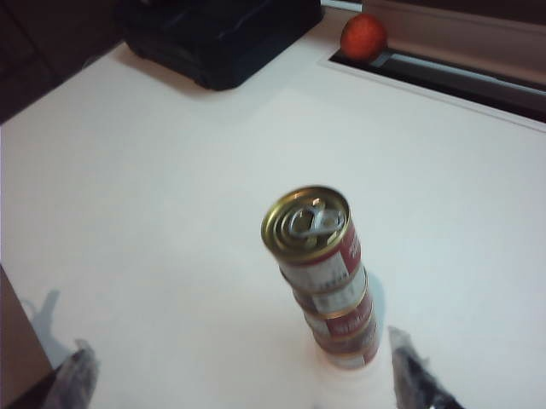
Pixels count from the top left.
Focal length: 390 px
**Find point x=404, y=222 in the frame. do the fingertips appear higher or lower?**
lower

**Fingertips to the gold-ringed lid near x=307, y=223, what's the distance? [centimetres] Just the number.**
13.5

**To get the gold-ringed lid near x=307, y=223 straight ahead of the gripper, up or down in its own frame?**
down

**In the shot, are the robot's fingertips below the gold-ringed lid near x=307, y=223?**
yes

